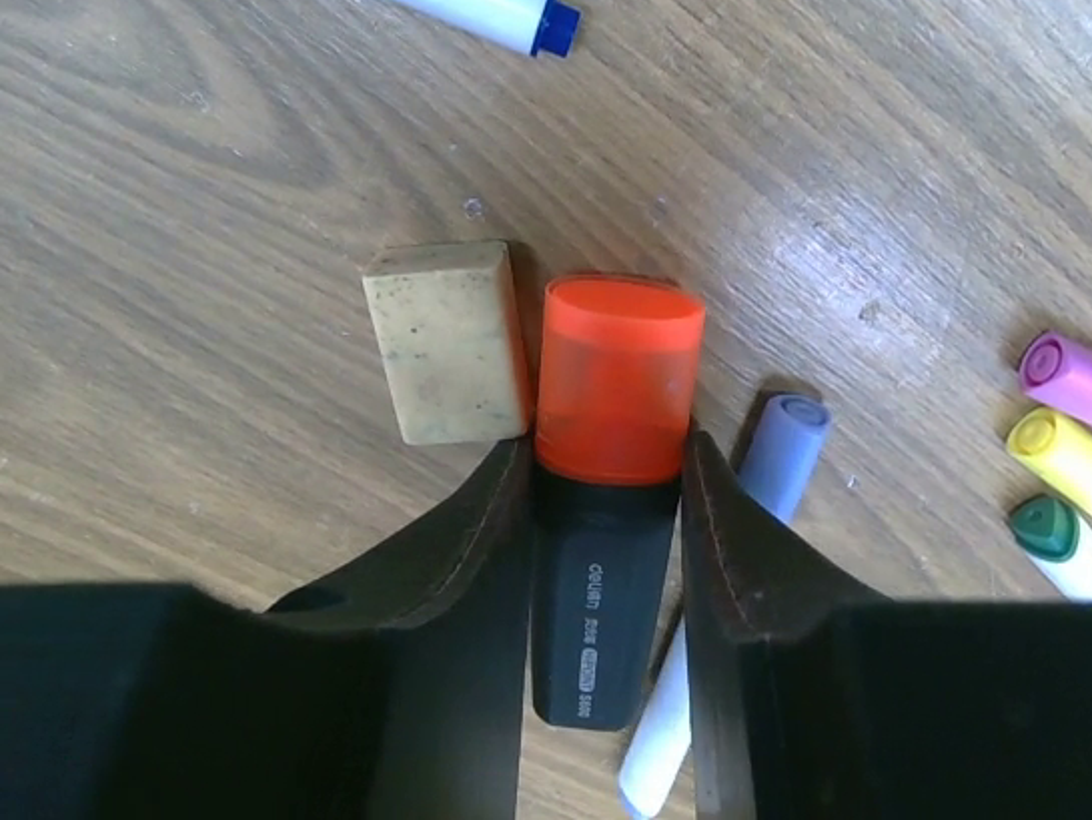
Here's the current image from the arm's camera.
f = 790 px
Let me know the length of the tan cube. About 3.4 cm, I think.
What would you say the width of the tan cube is? My estimate is 2.3 cm.
Give me the depth of the tan cube. Close to 12.4 cm.
What depth does the camera see the orange highlighter at? 12.0 cm.
